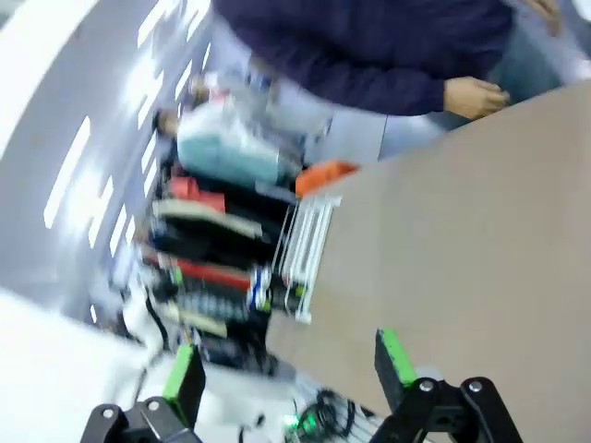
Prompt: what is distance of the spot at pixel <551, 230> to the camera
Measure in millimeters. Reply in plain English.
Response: The spot at pixel <551, 230> sits 375mm from the camera.

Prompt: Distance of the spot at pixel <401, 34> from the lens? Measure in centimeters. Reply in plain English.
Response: The estimated depth of the spot at pixel <401, 34> from the camera is 53.6cm.

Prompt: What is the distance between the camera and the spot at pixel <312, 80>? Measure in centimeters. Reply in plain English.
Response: From where the picture was taken, the spot at pixel <312, 80> is about 61.2cm away.

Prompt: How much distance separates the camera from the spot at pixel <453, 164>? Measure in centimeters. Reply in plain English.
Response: From where the picture was taken, the spot at pixel <453, 164> is about 60.7cm away.

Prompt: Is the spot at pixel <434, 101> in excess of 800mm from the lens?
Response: No

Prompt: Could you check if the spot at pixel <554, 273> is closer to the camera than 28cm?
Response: No

